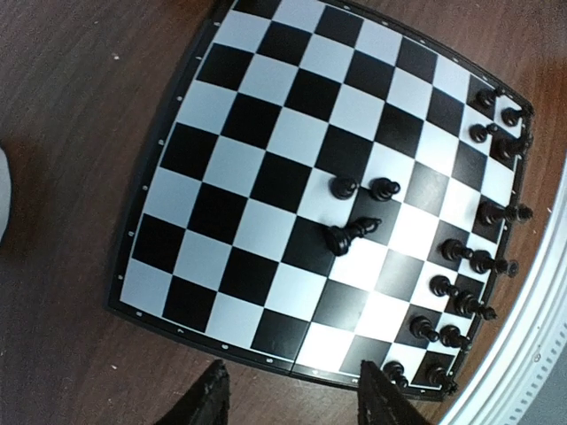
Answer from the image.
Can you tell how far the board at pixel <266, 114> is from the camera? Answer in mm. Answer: 183 millimetres
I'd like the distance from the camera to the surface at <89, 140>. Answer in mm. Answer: 189 millimetres
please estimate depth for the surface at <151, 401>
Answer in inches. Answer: 7.8 inches
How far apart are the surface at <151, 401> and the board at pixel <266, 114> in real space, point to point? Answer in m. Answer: 0.240 metres
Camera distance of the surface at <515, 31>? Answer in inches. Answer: 8.5 inches
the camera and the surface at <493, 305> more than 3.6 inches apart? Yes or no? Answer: yes
